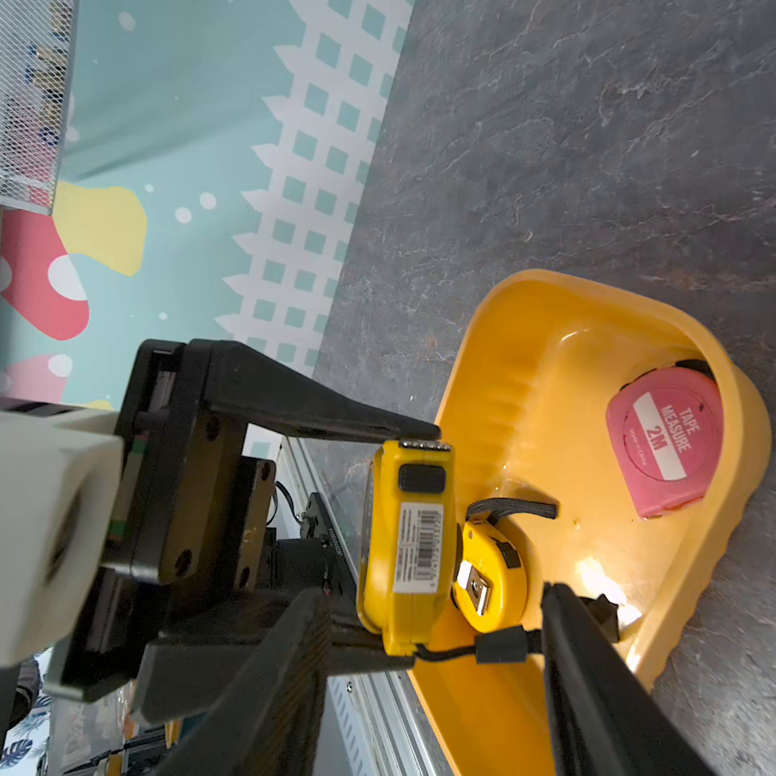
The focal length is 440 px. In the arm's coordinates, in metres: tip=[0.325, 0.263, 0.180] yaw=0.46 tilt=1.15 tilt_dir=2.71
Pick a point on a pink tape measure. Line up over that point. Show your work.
Pink tape measure: pixel (667, 421)
Where the gripper would land: (677, 590)
Offset right in the picture ≈ -0.013 m
Offset up in the picture ≈ 0.063 m
Picture right, in the arm's axes = (cos(yaw), sin(yaw)) = (cos(0.46), sin(0.46)) = (0.896, 0.444)
Picture up, in the arm's axes = (-sin(yaw), cos(yaw)) = (-0.444, 0.896)
Move = offset right · picture right + offset up · picture up = -0.013 · (0.896, 0.444) + 0.063 · (-0.444, 0.896) = (-0.040, 0.051) m
New position = tip + move = (0.325, 0.263) + (-0.040, 0.051) = (0.285, 0.314) m
Distance to move = √((-0.040)² + 0.051²) = 0.065 m
Already lined up (within 0.02 m)? 0.065 ≥ 0.02, so no
